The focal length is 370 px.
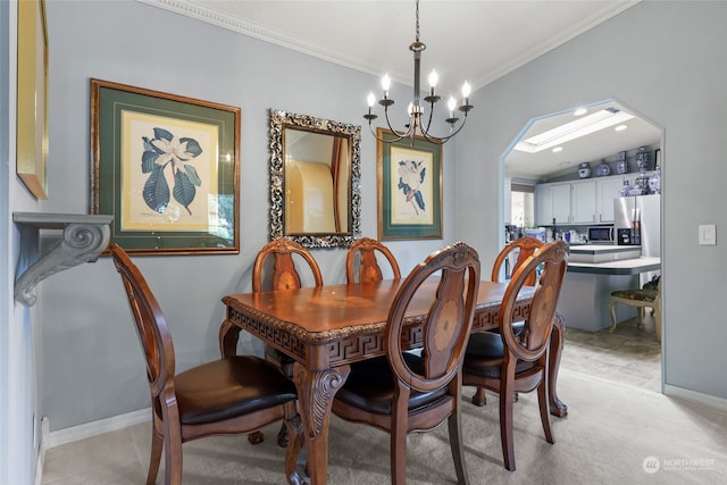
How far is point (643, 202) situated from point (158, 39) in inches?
252

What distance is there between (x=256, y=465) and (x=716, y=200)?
3115 millimetres

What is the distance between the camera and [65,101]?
6.48 feet

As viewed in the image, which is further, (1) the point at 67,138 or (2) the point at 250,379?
(1) the point at 67,138

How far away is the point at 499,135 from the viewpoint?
3.56 metres

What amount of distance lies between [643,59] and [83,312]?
3976mm

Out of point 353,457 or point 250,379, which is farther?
point 353,457

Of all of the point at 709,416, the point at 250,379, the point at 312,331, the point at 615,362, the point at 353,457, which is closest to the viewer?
the point at 312,331

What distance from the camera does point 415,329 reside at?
1507 mm

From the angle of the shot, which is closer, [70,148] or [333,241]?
[70,148]

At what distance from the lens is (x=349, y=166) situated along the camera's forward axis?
3.06 metres

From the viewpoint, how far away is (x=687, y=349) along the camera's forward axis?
2471mm

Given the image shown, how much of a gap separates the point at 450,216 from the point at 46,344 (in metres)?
3.34

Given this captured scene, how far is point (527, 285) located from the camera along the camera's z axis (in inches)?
104

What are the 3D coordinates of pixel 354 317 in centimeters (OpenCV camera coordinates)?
(-3, 30, 148)

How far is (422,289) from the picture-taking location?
223 cm

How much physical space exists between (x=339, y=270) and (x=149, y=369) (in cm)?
178

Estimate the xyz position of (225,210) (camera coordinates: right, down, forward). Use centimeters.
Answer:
(-93, -21, 247)

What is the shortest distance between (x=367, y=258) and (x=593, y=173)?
23.2ft

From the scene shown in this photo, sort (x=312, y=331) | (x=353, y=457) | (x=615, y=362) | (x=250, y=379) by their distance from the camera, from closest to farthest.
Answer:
(x=312, y=331), (x=250, y=379), (x=353, y=457), (x=615, y=362)

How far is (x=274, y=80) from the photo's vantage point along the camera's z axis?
2701 millimetres

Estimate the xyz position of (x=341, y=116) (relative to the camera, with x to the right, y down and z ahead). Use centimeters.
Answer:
(-18, -104, 305)

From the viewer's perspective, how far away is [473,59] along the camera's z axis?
3.28 m
